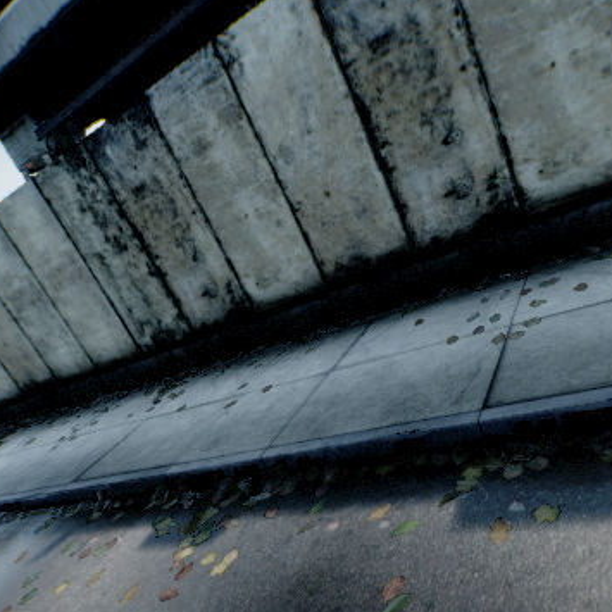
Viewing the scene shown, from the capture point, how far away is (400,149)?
6.04 metres

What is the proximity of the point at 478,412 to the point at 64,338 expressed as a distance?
26.8 feet

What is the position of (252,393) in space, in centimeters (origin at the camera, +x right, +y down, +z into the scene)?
(-59, 101, 614)

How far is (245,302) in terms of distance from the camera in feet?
25.3

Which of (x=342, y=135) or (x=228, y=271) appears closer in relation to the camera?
(x=342, y=135)

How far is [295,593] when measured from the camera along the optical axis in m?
2.92

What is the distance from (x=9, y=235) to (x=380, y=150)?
6.31m

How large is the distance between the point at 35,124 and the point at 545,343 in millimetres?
14420

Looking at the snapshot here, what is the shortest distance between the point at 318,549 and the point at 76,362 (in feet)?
25.7

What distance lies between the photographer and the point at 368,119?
608 centimetres

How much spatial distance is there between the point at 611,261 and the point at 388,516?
10.8 ft

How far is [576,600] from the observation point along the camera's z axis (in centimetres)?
208

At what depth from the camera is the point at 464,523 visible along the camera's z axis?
2.84m

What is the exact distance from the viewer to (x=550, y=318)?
439cm

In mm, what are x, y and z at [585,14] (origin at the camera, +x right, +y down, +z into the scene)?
(2357, -2391, 4954)

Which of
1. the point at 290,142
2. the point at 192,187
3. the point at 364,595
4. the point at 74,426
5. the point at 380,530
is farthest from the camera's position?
the point at 74,426

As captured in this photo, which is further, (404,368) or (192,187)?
(192,187)

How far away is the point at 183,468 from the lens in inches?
196

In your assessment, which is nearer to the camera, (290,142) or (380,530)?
(380,530)

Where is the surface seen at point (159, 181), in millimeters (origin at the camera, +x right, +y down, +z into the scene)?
(-1862, -1529, 7565)

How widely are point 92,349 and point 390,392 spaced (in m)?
6.66

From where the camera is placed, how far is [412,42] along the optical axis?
5631mm

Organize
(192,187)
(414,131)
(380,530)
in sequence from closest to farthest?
1. (380,530)
2. (414,131)
3. (192,187)
